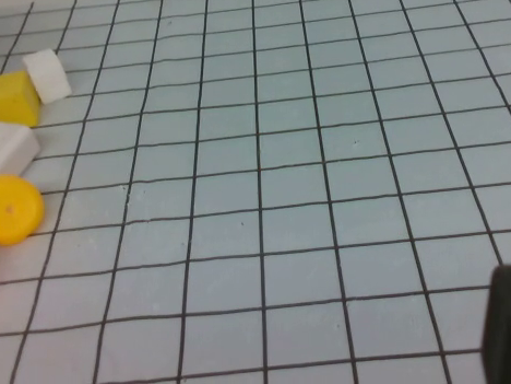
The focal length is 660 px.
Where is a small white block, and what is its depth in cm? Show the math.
Pixel: (48, 74)
Edge pixels: (37, 53), (60, 99)
Span in the image = √((60 − 37)² + (99 − 53)²) = 51 px
Actual span ≈ 4.3 cm
Distance = focal length × actual span / span in the image = 660 × 4.3 / 51 = 55.6 cm
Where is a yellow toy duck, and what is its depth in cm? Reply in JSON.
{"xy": [3, 209], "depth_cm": 44.9}
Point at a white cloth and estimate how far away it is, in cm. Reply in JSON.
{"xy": [361, 132], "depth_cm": 51.0}
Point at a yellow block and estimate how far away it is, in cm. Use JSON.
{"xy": [9, 97], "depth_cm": 53.9}
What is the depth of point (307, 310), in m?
0.40
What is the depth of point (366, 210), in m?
0.45
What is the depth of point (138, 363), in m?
0.38
